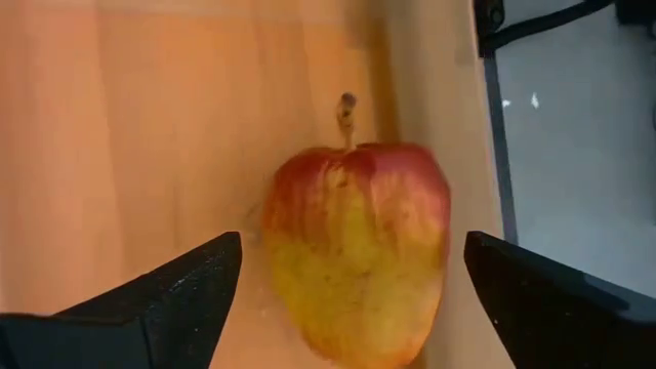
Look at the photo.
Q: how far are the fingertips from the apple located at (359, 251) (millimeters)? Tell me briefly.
The distance from the fingertips to the apple located at (359, 251) is 6 mm.

